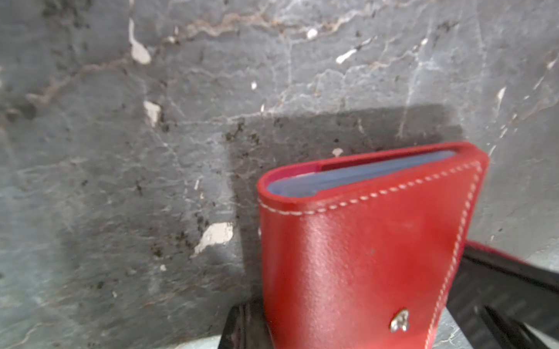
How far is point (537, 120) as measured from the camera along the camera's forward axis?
4.65 inches

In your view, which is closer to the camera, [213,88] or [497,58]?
[213,88]

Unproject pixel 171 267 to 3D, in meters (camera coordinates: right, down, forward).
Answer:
(-0.033, 0.026, 0.075)

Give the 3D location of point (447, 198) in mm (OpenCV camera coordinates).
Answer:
(48, 6, 82)

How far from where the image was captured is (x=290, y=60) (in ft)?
0.225

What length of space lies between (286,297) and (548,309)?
81 millimetres

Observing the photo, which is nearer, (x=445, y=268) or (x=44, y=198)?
(x=44, y=198)

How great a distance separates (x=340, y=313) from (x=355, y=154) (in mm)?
46

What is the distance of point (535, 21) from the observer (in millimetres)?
98

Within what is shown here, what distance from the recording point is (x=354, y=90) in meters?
0.079

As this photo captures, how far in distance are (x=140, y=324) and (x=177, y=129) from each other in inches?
2.40

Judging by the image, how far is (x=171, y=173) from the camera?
2.59 inches

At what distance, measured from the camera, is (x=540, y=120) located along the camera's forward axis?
11.9cm

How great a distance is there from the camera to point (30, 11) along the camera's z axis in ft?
0.146

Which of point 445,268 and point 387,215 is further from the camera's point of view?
point 445,268

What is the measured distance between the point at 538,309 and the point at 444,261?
0.028 m

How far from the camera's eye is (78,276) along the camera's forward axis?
65 mm

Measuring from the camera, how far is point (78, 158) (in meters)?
0.056

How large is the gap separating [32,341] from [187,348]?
47 mm

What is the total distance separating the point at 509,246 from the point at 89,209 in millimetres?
188

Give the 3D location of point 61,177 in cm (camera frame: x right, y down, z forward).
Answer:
(-5.2, 0.1, 5.6)
